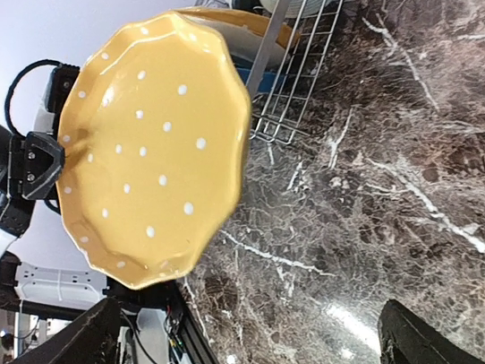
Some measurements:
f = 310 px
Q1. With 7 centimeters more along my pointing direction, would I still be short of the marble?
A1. Yes.

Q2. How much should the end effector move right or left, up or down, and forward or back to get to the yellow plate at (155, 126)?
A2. Left by 6.6 centimeters, then up by 2.3 centimeters, then forward by 13.3 centimeters.

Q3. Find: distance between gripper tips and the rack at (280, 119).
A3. 34.8 centimeters.

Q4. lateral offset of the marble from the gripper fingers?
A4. Right by 13.7 centimeters.

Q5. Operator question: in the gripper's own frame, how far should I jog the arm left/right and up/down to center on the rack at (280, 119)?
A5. Right by 4.1 centimeters, then down by 3.6 centimeters.

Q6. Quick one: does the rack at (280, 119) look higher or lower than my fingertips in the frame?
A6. Higher.

